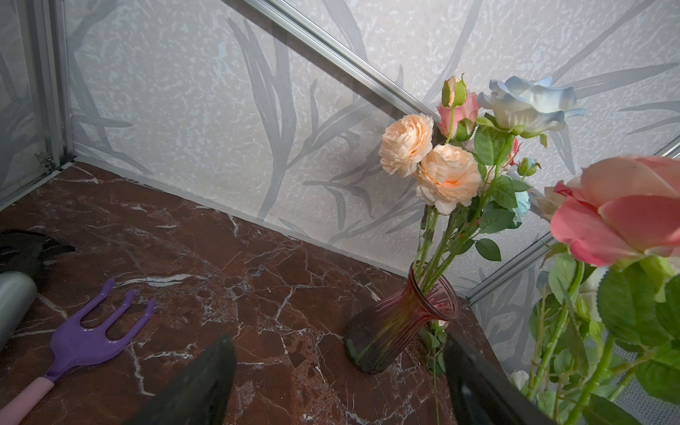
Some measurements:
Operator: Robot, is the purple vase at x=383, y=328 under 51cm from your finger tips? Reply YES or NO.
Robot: YES
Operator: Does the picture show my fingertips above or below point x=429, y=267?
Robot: below
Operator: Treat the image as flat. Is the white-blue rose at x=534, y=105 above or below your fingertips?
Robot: above
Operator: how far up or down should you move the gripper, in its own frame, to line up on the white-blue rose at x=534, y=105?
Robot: 6.9cm up
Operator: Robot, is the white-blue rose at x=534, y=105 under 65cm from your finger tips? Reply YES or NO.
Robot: YES
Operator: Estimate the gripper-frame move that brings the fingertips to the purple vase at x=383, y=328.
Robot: 8.1cm right; 27.8cm down; 22.9cm forward
